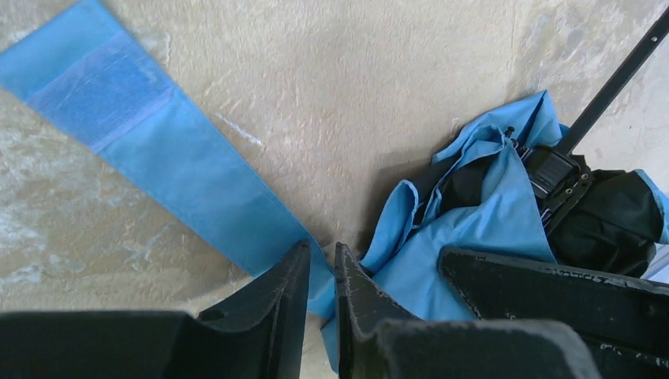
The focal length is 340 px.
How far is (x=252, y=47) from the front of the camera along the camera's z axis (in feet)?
0.342

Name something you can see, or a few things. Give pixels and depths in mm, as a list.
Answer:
- flat blue strap [158,150]: 103 mm

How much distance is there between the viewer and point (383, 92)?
0.134 metres

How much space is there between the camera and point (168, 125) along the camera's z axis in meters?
0.101

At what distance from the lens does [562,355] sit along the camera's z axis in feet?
0.105

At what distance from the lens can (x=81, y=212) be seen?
102mm

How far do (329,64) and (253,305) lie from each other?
0.083 meters

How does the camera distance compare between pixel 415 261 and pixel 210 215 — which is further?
pixel 415 261

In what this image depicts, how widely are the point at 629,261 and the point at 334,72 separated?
0.452 feet

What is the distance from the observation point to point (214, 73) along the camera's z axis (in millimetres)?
102

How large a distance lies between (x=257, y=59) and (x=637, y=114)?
28.7 cm

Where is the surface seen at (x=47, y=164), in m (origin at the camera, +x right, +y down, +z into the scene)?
(-0.081, -0.008, 0.093)

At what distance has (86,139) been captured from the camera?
9.4 centimetres

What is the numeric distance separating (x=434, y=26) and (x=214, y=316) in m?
0.127

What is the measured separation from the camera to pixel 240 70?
0.105m

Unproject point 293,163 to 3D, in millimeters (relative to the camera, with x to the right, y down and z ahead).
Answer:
(-18, -11, 129)

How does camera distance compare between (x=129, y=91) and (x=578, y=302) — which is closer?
(x=129, y=91)
